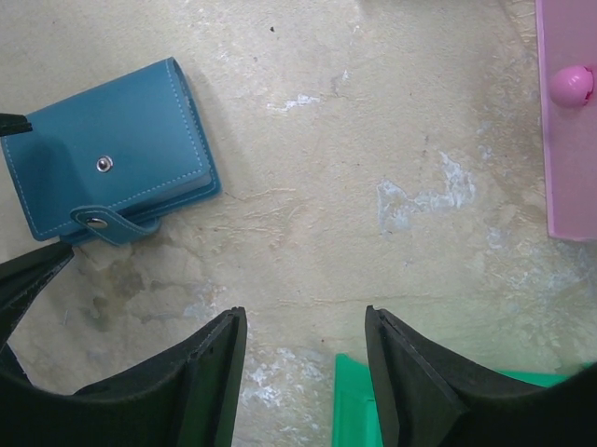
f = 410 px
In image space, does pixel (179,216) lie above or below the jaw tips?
above
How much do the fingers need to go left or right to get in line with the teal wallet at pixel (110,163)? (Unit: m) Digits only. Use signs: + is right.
-0.103
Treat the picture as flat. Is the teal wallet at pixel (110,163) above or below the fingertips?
above
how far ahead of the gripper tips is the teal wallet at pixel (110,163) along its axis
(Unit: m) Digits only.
0.098
